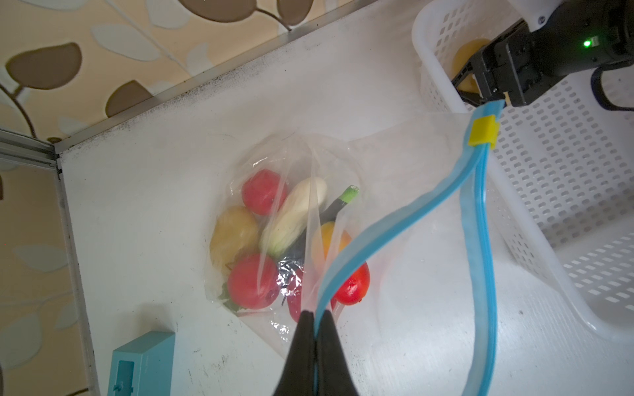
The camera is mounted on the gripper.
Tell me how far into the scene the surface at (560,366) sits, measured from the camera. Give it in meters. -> 0.272
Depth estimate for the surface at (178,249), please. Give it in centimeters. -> 35.1
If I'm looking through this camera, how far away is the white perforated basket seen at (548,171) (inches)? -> 11.7
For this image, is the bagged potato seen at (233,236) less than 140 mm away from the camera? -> no
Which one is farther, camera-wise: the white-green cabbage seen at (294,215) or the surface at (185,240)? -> surface at (185,240)
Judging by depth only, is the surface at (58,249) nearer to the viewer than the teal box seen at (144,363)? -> no
